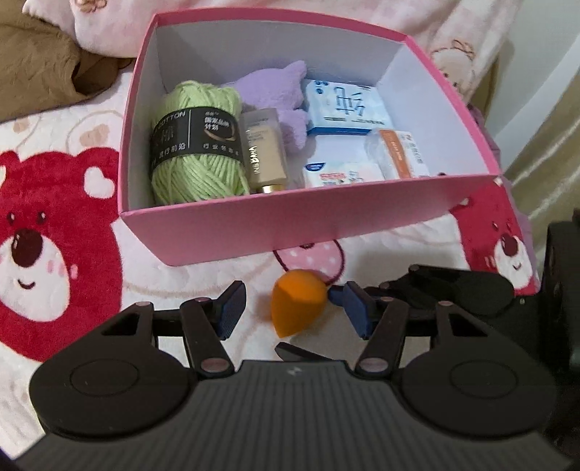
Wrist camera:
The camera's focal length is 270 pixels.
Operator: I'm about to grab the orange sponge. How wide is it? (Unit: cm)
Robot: 4.7
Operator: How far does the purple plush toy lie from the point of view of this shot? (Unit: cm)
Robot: 24.5
